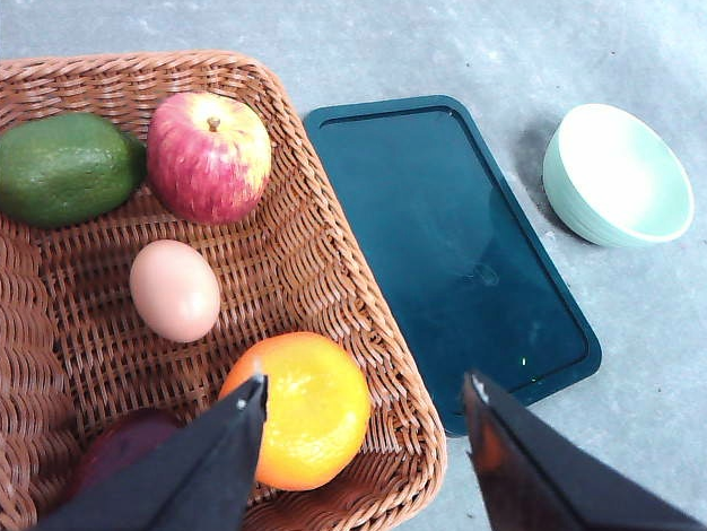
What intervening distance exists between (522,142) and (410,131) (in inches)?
4.80

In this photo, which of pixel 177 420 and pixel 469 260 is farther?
pixel 469 260

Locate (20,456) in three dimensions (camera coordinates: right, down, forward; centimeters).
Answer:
(-14.2, 8.2, 22.5)

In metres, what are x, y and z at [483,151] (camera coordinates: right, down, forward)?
(0.117, -0.102, 0.457)

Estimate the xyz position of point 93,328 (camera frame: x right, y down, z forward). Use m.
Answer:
(-0.144, 0.035, 0.290)

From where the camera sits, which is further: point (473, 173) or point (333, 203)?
point (473, 173)

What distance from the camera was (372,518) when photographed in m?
0.242

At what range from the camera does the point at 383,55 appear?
0.481 m

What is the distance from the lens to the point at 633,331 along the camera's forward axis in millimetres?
430

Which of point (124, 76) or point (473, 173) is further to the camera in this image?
point (473, 173)

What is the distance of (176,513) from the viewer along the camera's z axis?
0.078 m

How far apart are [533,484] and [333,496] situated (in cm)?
20.5

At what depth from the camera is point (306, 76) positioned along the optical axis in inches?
17.29

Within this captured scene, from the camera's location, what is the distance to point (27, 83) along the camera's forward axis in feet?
0.960

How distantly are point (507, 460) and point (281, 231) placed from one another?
0.263 metres

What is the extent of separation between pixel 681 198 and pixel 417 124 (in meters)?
0.256

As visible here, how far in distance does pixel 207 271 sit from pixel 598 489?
0.247 metres

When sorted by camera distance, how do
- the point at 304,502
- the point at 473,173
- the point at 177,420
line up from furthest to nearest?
the point at 473,173, the point at 304,502, the point at 177,420

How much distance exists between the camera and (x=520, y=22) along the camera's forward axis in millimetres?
580

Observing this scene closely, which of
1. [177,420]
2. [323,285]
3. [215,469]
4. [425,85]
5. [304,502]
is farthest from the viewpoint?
[425,85]

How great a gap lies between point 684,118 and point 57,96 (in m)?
0.649

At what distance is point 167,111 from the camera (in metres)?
0.290

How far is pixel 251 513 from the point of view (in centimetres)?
27.2
